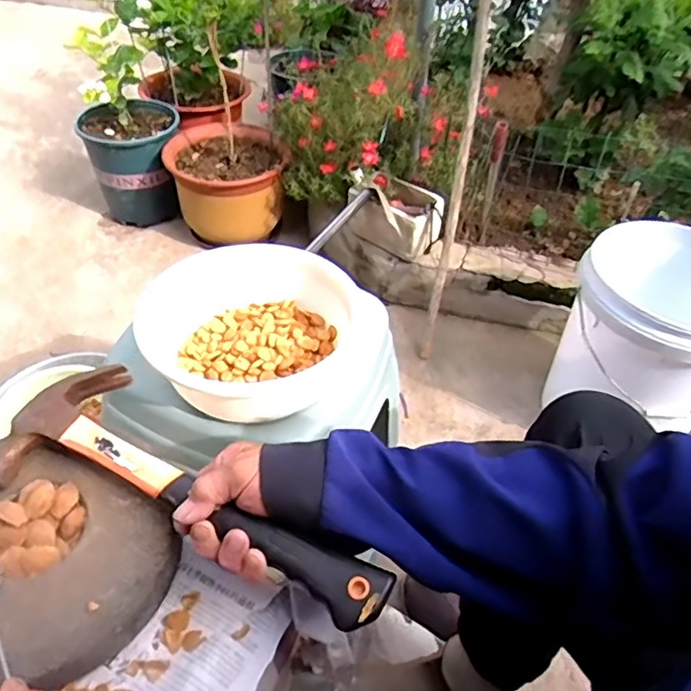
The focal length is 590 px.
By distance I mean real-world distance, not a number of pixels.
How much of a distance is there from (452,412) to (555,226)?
676 millimetres

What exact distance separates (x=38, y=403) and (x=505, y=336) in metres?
1.018

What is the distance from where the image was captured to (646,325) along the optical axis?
0.902 meters

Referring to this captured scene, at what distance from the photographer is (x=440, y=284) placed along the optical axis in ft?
4.275

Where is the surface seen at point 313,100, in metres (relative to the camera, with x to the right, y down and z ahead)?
(-0.072, -0.554, 1.340)

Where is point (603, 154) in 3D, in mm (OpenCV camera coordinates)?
(681, -503, 1565)

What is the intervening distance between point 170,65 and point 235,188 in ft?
1.766

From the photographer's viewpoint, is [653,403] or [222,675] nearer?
[222,675]

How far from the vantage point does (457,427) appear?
109.3 centimetres

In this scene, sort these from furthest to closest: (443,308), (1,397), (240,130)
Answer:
1. (240,130)
2. (443,308)
3. (1,397)

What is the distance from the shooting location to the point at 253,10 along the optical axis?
4.991ft

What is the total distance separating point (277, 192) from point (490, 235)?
51.0 centimetres

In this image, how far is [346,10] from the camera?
1934 mm

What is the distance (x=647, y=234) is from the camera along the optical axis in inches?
41.21

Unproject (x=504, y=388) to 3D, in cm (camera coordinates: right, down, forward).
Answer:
(32.7, 8.9, 122.0)

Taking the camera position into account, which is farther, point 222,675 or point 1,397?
point 1,397

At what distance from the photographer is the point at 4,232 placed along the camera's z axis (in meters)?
1.555

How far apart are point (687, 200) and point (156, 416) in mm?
1160

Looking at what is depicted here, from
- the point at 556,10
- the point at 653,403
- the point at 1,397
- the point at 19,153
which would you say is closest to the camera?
the point at 653,403

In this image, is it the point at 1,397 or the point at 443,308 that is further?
the point at 443,308

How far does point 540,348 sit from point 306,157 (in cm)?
66.4

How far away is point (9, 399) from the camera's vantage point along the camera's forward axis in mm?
1078

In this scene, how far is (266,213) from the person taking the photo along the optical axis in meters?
1.370
